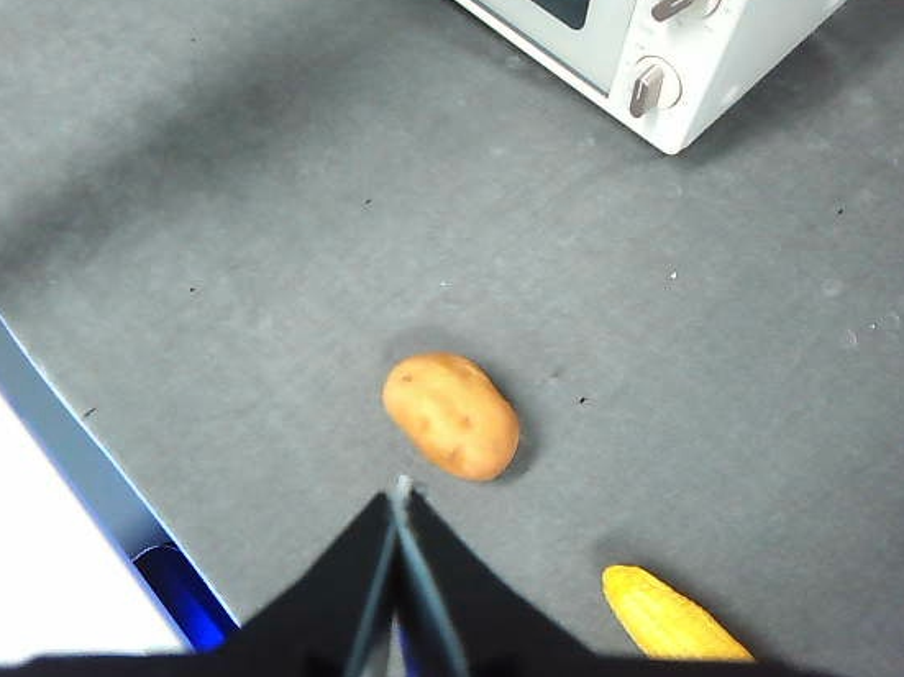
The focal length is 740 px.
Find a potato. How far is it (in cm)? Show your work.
Location: (440, 397)
Edge pixels: (406, 359), (504, 469)
Size in pixels = sqrt((504 - 406)^2 + (469 - 359)^2) = 147 px
True size: about 8.9 cm
Distance from the camera = focal length * true size / size in pixels = 740 * 8.9 / 147 = 44.8 cm
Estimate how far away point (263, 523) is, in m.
0.465
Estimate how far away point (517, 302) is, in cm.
51.6
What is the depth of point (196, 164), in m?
0.568
